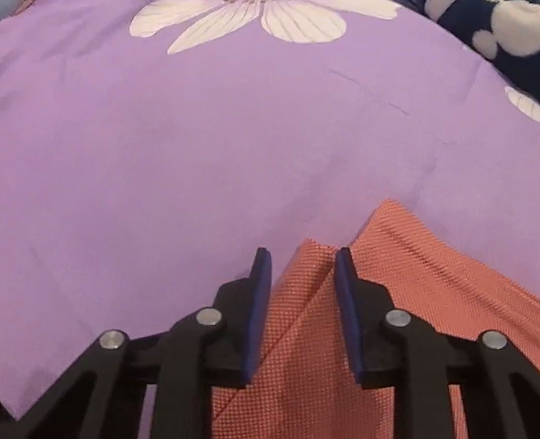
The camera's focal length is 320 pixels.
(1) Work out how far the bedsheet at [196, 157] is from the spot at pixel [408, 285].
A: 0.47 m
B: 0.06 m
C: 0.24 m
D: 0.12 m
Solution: D
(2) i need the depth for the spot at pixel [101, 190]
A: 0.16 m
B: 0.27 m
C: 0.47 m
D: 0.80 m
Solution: A
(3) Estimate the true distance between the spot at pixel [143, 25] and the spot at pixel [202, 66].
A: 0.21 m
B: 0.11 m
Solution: B
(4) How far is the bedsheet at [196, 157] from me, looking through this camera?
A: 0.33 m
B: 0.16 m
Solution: B
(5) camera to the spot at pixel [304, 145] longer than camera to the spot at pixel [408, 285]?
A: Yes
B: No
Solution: A
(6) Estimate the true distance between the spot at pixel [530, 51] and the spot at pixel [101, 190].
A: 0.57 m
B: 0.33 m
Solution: B
